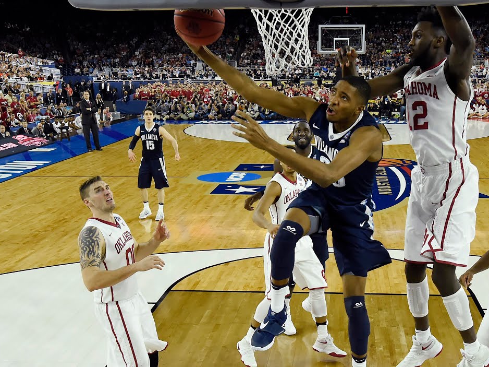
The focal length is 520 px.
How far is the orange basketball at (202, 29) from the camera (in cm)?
319.5
